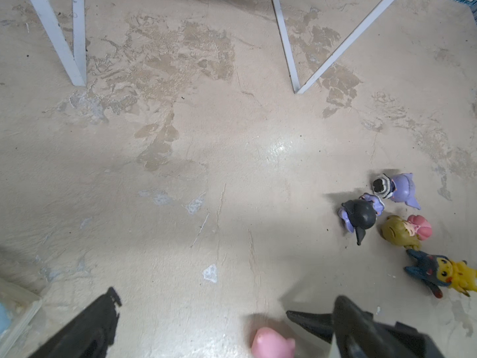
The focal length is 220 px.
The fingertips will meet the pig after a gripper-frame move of 1.9in to the right, 5.6in down and 2.4in forward.
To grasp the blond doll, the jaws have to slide right.
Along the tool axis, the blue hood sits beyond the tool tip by 6.1in.
